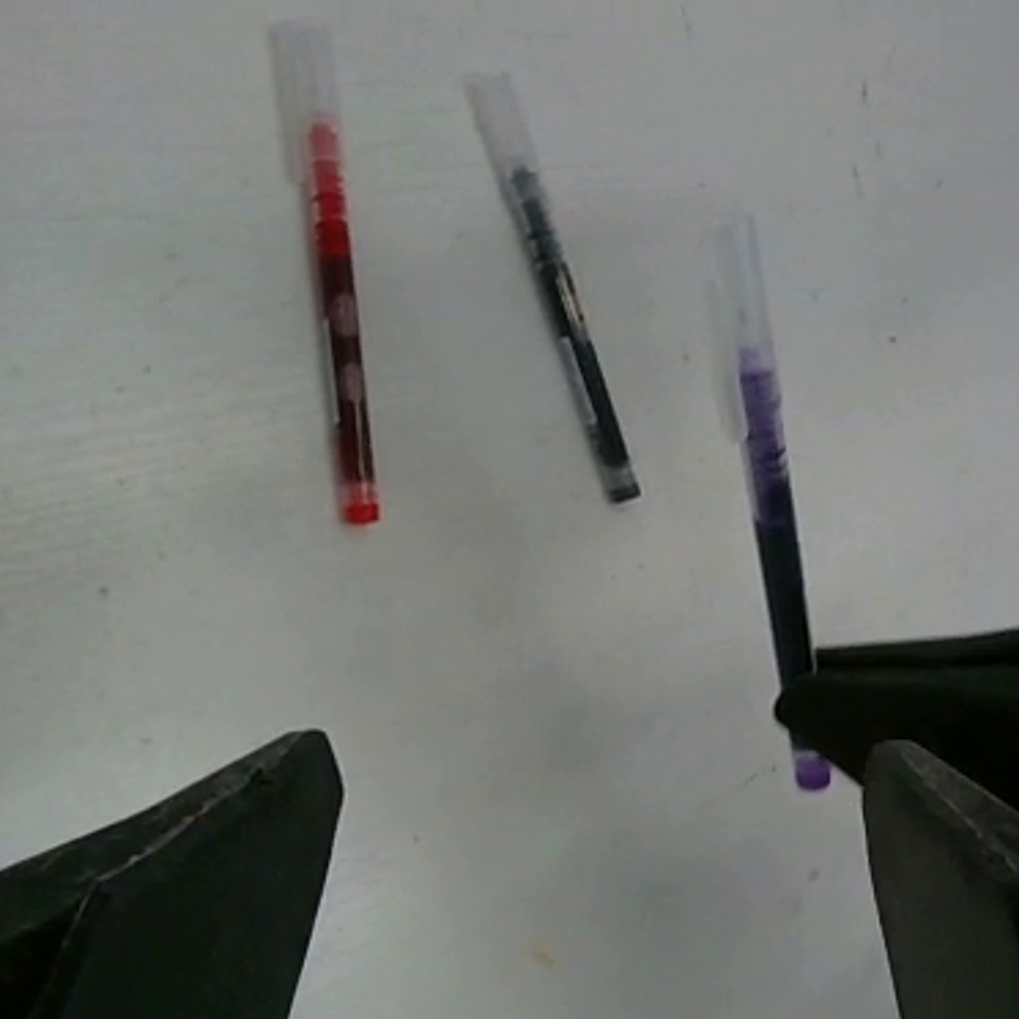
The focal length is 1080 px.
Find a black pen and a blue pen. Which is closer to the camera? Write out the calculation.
Black pen: at (499, 116), depth ~ 34.7 cm
Blue pen: at (743, 316), depth ~ 41.5 cm
Compare the depths: 34.7 < 41.5
Answer: black pen
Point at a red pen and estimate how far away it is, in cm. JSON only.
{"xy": [305, 67], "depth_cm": 30.4}
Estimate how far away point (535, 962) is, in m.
0.344
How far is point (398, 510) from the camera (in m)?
0.319
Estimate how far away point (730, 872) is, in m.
0.400
